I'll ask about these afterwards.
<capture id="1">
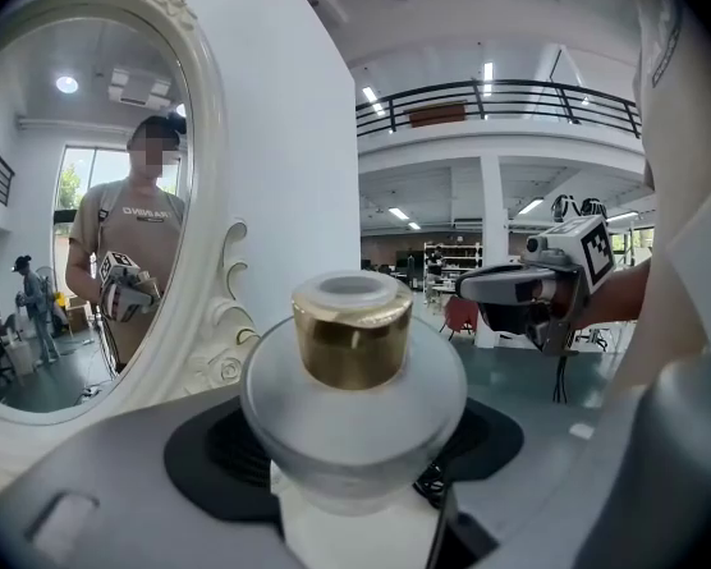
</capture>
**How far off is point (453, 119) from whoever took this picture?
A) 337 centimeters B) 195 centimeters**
B) 195 centimeters

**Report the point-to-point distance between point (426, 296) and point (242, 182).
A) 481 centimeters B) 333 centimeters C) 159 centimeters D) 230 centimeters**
A) 481 centimeters

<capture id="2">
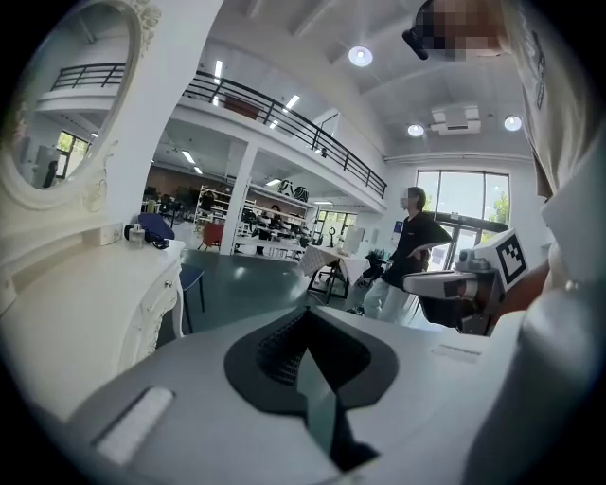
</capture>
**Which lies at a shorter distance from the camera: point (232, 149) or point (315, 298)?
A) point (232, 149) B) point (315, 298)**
B) point (315, 298)

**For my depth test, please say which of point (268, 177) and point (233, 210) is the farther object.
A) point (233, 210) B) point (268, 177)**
B) point (268, 177)

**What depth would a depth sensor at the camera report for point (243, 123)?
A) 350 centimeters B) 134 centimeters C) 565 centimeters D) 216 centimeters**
D) 216 centimeters

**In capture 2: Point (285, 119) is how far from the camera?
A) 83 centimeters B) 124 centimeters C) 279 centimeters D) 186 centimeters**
C) 279 centimeters

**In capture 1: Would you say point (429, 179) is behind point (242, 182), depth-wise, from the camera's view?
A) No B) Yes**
B) Yes

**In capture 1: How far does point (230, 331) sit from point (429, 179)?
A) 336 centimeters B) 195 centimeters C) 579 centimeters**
A) 336 centimeters

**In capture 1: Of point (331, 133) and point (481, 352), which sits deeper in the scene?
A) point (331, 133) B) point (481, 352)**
B) point (481, 352)

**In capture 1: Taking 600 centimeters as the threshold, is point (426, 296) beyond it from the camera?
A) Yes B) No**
B) No

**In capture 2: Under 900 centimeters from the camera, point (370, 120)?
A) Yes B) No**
A) Yes

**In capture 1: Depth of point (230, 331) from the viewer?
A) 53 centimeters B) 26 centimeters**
B) 26 centimeters

